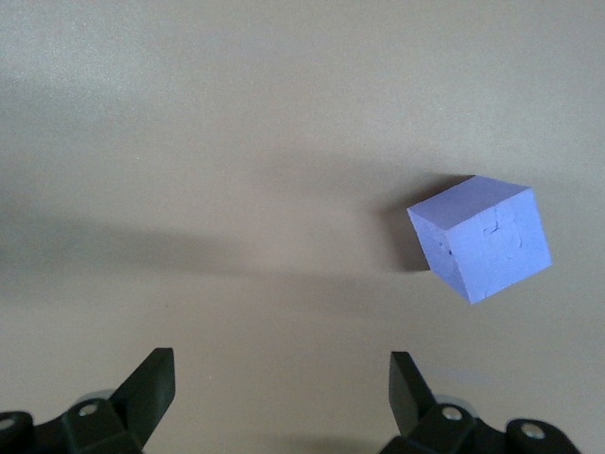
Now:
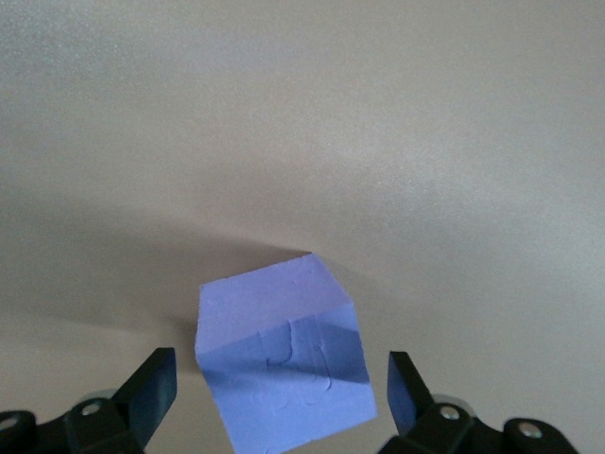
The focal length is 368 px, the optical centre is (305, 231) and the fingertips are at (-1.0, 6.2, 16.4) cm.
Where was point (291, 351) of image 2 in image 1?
[497, 224]
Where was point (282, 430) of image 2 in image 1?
[494, 278]
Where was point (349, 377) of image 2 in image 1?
[532, 238]
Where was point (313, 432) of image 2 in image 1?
[512, 278]
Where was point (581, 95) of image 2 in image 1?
out of view
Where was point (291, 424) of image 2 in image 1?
[499, 273]
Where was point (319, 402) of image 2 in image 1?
[515, 256]
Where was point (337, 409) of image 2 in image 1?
[526, 260]
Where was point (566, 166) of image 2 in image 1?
out of view
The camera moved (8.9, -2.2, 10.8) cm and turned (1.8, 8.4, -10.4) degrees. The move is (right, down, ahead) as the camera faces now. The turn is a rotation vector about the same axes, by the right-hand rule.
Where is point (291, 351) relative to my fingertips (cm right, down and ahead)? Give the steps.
Same point in image 1: (497, 224)
Lens distortion: small
Without the rotation = (497, 224) rotated by (-1.8, -8.4, 10.4) degrees = (431, 264)
Disparity in x = 431 - 291 = 140 px
Pixels from centre = 431 - 305 = 126 px
Depth = (focal length × move right - pixels from centre × move ahead) / disparity = (368 × 8.9 - 126 × 10.8) / 140 = (3275.2 - 1360.8) / 140 = 1914.4 / 140 = 13.7 cm
Right of the camera = (x - centre x) × depth / focal length = (291 - 305) × 13.7 / 368 = -0.5 cm
Down from the camera = (y - centre y) × depth / focal length = (351 - 231) × 13.7 / 368 = 4.5 cm
Offset = (right, down, depth) - fingertips = (-0.5, 4.5, 13.7) - (-1.0, 6.2, 16.4) = (0.5, -1.7, -2.7) cm
Would closing now pinch that exact spot? no
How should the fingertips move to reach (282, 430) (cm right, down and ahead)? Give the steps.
Same point in image 1: (494, 278)
Lens distortion: small
Without the rotation = (494, 278) rotated by (-1.8, -8.4, 10.4) degrees = (420, 314)
Disparity in x = 420 - 282 = 138 px
Pixels from centre = 420 - 305 = 115 px
Depth = (focal length × move right - pixels from centre × move ahead) / disparity = (368 × 8.9 - 115 × 10.8) / 138 = (3275.2 - 1242) / 138 = 2033.2 / 138 = 14.7 cm
Right of the camera = (x - centre x) × depth / focal length = (282 - 305) × 14.7 / 368 = -0.9 cm
Down from the camera = (y - centre y) × depth / focal length = (430 - 231) × 14.7 / 368 = 7.9 cm
Offset = (right, down, depth) - fingertips = (-0.9, 7.9, 14.7) - (-1.0, 6.2, 16.4) = (0.1, 1.7, -1.7) cm
Would closing now pinch that exact spot? maybe
